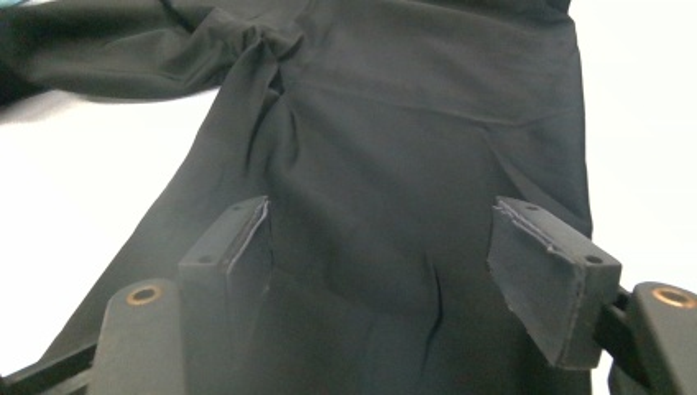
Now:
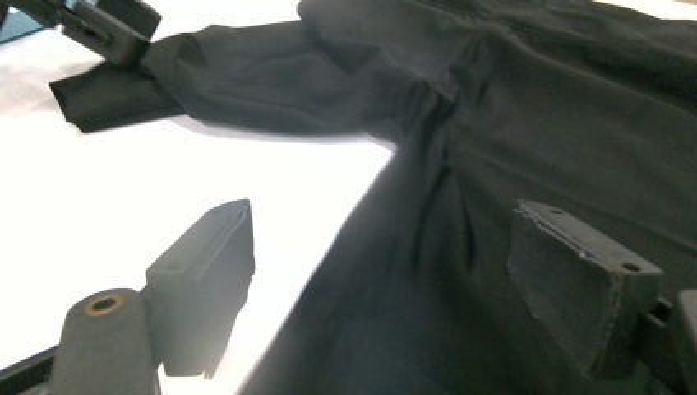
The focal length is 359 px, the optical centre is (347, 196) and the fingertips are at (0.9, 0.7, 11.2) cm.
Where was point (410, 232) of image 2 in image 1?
[241, 151]
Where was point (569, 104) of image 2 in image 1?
[401, 32]
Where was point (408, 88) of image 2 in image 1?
[241, 37]
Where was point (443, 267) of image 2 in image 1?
[267, 172]
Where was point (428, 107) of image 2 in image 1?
[251, 48]
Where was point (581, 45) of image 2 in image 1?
out of view
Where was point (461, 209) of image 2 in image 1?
[290, 127]
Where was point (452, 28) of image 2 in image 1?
out of view
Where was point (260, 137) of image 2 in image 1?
[124, 106]
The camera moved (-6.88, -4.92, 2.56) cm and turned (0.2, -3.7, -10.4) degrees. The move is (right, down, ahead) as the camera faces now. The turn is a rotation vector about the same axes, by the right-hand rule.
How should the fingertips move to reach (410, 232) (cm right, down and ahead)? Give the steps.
In image 1: (241, 151)
Lens distortion: small
Without the rotation = (241, 151) rotated by (-0.2, 3.7, 10.4) degrees = (275, 137)
Shift in x = 275 - 410 = -135 px
Pixels from centre = 275 - 347 = -72 px
Depth = (focal length · move right - pixels from centre · move ahead) / shift = (359 · (-6.88) - (-72) · 2.56) / (-135) = (-2469.92 - (-184.32)) / (-135) = -2285.6 / (-135) = 16.9 cm
Right of the camera = (x - centre x) · depth / focal length = (410 - 347) · 16.9 / 359 = 3.0 cm
Down from the camera = (y - centre y) · depth / focal length = (232 - 196) · 16.9 / 359 = 1.7 cm
From the fingertips = (right, down, depth) - fingertips = (3.0, 1.7, 16.9) - (0.9, 0.7, 11.2) = (2.1, 1.0, 5.7) cm
Between the fingers? no
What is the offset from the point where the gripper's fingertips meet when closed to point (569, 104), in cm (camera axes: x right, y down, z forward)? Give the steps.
In image 1: (401, 32)
Lens distortion: small
Without the rotation = (401, 32) rotated by (-0.2, 3.7, 10.4) degrees = (454, 46)
Shift in x = 454 - 569 = -115 px
Pixels from centre = 454 - 347 = 107 px
Depth = (focal length · move right - pixels from centre · move ahead) / shift = (359 · (-6.88) - 107 · 2.56) / (-115) = (-2469.92 - 273.92) / (-115) = -2743.84 / (-115) = 23.9 cm
Right of the camera ≈ 15.0 cm
Down from the camera ≈ -6.2 cm
From the fingertips = (right, down, depth) - fingertips = (15.0, -6.2, 23.9) - (0.9, 0.7, 11.2) = (14.1, -6.9, 12.7) cm
Between the fingers? no
